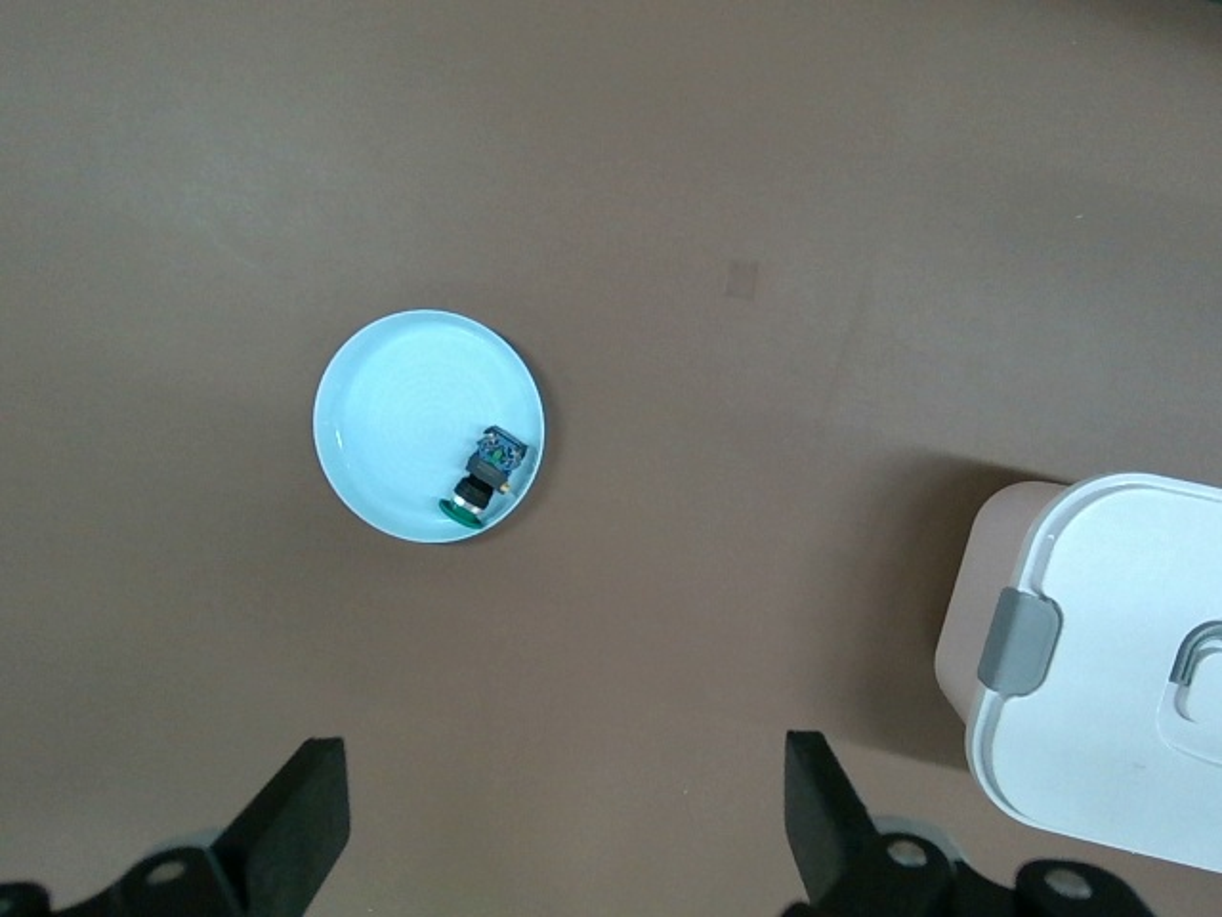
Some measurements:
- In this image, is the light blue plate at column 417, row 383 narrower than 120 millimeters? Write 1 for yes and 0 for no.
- 0
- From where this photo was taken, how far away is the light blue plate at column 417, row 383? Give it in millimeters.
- approx. 596 millimeters
